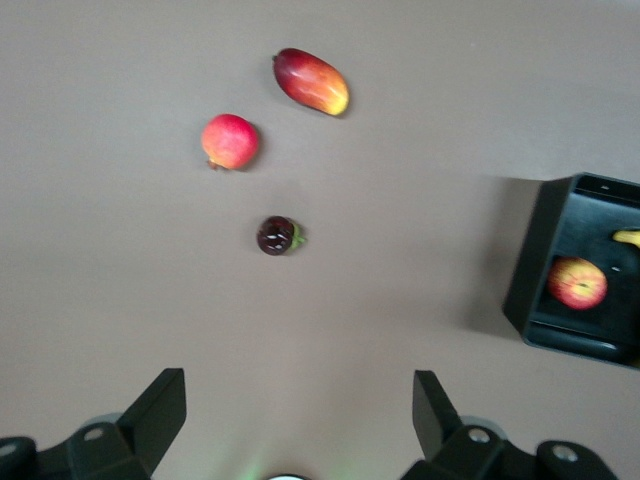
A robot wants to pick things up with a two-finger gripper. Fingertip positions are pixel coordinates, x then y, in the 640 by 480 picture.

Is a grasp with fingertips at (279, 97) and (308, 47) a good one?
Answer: Yes

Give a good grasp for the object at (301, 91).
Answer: [[299, 111], [323, 54]]

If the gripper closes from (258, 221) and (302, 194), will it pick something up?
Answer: No

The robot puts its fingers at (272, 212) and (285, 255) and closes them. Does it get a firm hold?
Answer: Yes

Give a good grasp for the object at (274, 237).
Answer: [[264, 213], [293, 254]]

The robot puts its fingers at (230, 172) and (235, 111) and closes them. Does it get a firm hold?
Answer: Yes

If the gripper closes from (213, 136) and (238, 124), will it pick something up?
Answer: No

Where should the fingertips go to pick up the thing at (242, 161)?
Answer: [[223, 170], [241, 112]]

